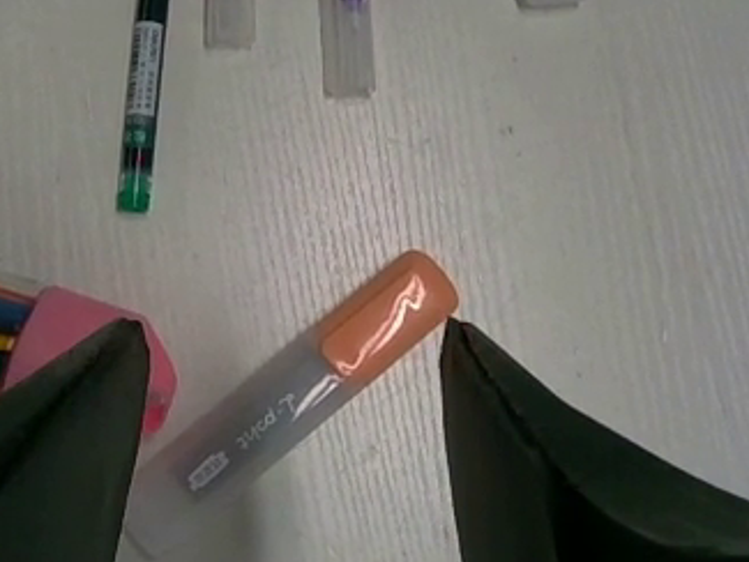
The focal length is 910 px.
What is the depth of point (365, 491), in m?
0.272
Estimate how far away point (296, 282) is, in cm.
28.0
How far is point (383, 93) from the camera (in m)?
0.293
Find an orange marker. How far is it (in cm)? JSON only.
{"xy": [316, 374], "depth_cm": 26.3}
